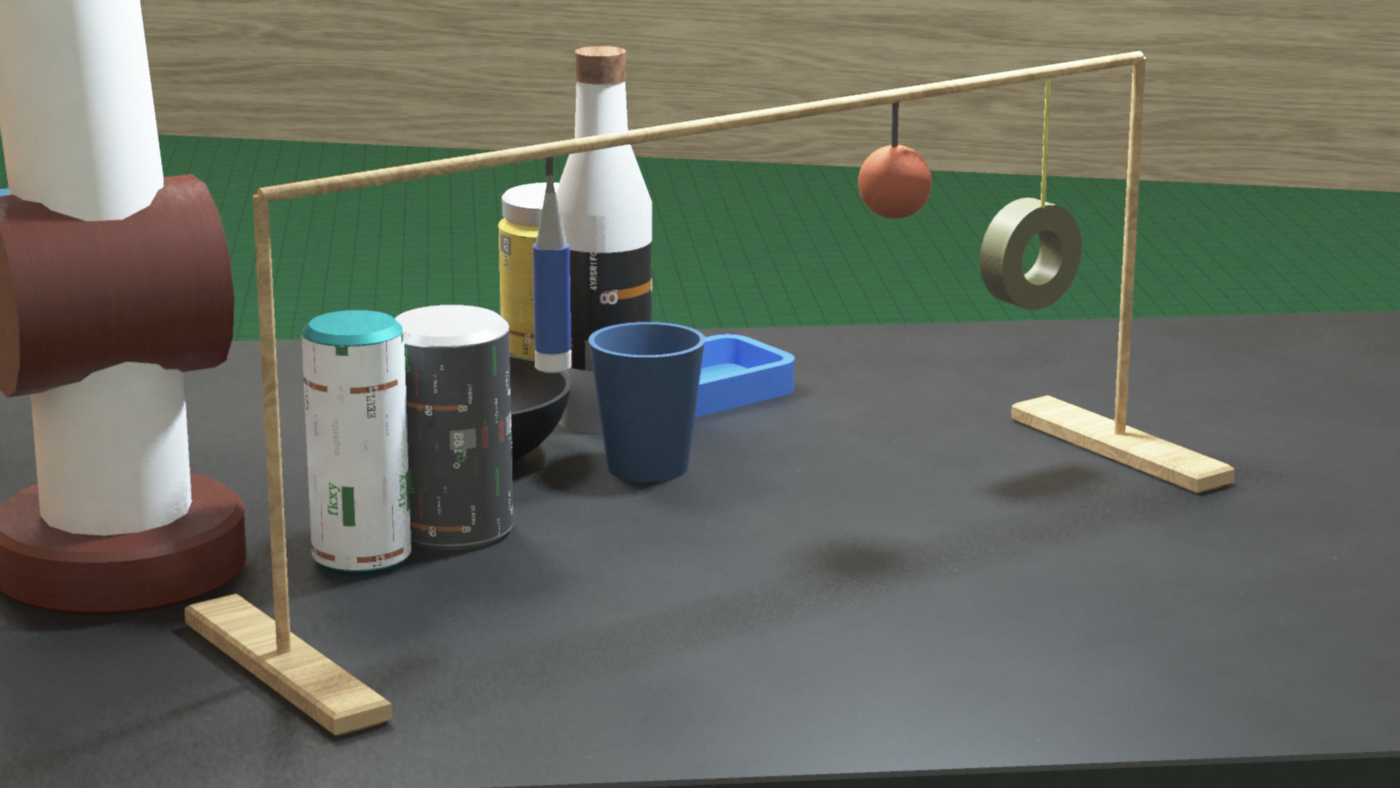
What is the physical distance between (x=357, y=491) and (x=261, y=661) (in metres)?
0.14

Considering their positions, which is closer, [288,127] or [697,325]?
[697,325]

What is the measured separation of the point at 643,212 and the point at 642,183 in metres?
0.02

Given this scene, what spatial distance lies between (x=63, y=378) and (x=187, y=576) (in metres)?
0.12

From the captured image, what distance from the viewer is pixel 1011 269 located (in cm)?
154.8

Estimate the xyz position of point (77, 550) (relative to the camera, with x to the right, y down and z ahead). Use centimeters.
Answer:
(-31.8, 8.0, 139.3)

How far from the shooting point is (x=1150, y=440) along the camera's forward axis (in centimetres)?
162.5

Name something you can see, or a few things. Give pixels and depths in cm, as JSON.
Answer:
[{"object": "cup", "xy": [647, 397], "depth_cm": 156.7}]

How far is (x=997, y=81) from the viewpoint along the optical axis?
4.924 feet

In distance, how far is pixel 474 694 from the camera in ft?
4.30

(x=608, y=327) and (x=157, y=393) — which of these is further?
(x=608, y=327)

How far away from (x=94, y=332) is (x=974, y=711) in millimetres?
475

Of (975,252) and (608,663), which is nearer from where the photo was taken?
(608,663)

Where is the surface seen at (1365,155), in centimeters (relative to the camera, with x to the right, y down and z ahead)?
(122.2, -43.8, 501.4)

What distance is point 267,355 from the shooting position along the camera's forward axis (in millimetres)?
1280

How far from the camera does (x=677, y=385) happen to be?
1.57 metres

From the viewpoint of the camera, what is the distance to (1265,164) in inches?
198.98

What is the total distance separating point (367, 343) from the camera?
1411 millimetres
